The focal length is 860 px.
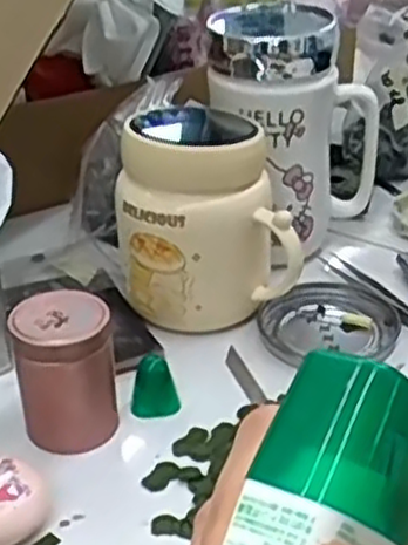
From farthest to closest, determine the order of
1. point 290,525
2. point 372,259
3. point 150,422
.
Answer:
point 372,259 → point 150,422 → point 290,525

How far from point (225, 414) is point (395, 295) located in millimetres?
143

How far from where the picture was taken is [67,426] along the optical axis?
402mm

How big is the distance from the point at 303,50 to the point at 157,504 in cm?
26.8

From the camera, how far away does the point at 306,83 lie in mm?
504

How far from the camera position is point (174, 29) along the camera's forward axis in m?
0.661

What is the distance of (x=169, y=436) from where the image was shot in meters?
0.415

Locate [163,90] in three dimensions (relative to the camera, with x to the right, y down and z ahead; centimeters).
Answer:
(-2.5, -11.5, 57.0)

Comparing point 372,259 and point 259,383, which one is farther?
point 372,259

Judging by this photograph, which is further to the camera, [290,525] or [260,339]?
[260,339]

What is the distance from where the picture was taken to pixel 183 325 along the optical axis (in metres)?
0.481

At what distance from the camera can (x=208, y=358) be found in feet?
1.543

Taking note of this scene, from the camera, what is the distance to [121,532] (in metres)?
0.362

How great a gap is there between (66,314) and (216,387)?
9.8 cm

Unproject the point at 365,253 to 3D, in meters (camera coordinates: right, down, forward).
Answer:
(0.105, -0.012, 0.563)

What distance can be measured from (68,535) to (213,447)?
0.082 m

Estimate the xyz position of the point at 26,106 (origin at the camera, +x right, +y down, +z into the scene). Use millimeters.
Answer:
(-119, -111, 605)

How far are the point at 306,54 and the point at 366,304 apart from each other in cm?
14.5

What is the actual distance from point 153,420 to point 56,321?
76 millimetres

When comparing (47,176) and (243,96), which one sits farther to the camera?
(47,176)

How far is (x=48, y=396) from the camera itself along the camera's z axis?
15.60 inches

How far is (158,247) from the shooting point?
0.458m

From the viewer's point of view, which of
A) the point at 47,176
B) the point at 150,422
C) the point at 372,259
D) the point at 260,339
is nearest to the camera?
the point at 150,422
